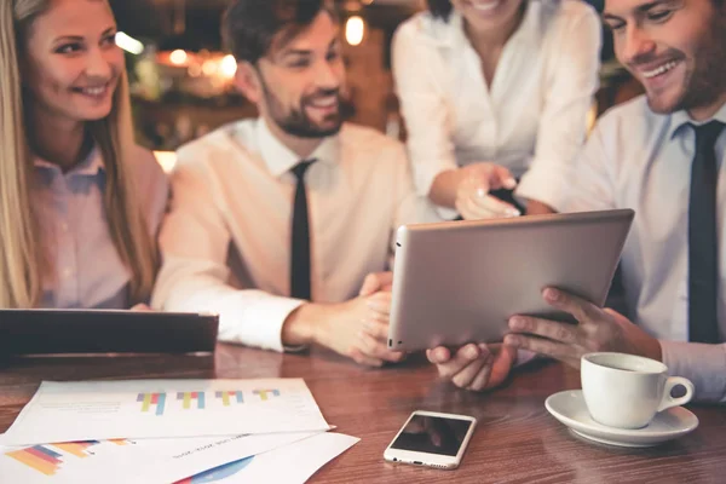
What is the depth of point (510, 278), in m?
0.982
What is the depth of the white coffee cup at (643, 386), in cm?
86.6
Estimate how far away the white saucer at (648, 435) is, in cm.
88.4
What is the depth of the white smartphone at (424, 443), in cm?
85.6
